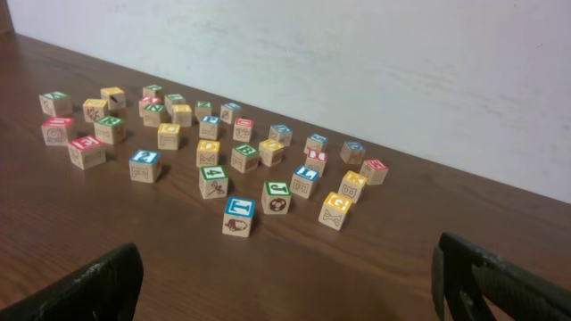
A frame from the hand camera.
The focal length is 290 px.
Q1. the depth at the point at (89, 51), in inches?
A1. 29.9 inches

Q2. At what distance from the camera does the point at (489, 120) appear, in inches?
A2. 20.9 inches

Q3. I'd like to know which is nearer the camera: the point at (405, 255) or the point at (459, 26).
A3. the point at (405, 255)

